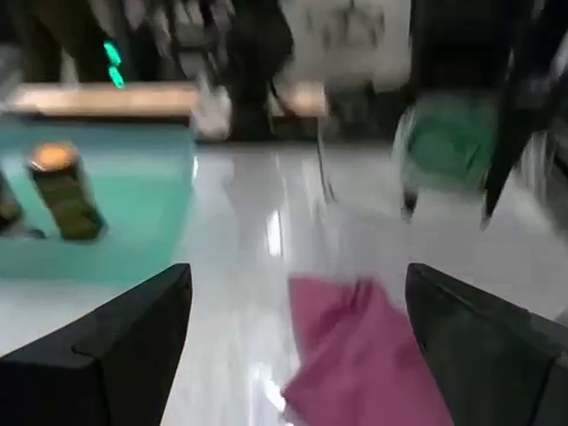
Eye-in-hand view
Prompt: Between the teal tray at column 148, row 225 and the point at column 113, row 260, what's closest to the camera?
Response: The point at column 113, row 260.

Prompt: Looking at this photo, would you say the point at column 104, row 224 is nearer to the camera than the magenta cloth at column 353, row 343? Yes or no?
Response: No.

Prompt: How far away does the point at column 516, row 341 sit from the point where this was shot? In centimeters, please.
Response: 6.7 centimeters.

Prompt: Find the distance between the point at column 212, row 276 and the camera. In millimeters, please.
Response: 393 millimeters.

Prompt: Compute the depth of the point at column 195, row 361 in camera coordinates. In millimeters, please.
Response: 327 millimeters.

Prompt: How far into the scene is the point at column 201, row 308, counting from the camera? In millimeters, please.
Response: 366 millimeters.

